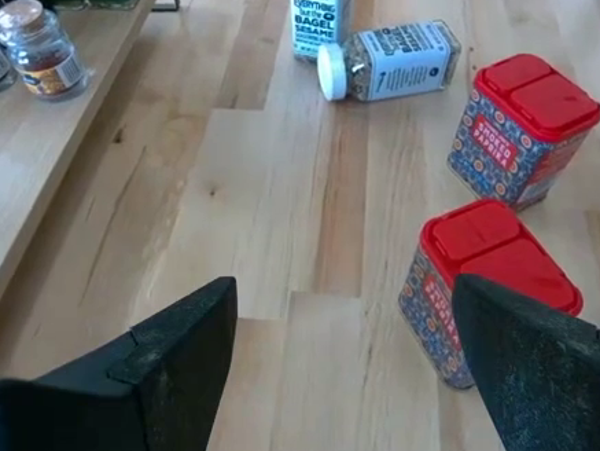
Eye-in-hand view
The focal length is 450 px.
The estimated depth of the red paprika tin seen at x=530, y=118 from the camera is 25 cm.
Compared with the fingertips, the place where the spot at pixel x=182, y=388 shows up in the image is lower.
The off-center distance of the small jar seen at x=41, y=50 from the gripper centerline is 18 cm to the left.
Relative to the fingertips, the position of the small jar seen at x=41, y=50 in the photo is higher.
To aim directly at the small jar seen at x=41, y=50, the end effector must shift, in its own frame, up.
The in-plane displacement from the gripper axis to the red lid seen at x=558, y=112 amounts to 13 cm to the right and 3 cm up.
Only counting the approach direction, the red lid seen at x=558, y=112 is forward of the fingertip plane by 16 cm.
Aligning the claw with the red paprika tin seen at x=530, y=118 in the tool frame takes 12 cm to the right and 2 cm up.
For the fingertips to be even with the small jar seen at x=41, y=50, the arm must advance 22 cm.
